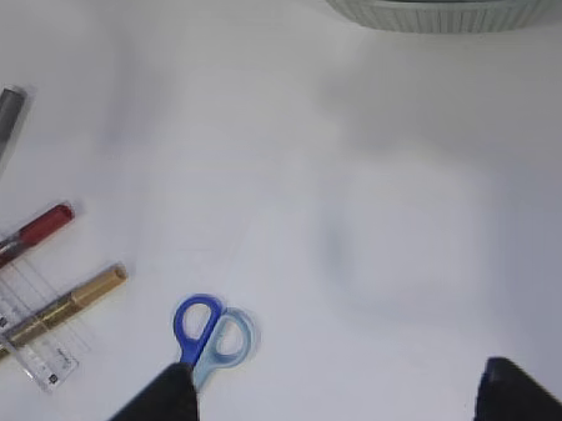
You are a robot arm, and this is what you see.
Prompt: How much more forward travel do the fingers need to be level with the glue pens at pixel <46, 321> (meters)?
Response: 0.246 m

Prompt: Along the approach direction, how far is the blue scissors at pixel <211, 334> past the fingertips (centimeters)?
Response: 22.7 cm

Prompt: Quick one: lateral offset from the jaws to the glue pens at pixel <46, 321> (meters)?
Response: left 0.179 m

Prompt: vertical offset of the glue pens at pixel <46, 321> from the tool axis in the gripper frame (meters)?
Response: down 0.133 m

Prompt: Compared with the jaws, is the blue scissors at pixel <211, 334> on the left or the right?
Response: left

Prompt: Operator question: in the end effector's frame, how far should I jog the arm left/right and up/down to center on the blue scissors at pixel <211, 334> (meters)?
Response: left 0.071 m, down 0.132 m

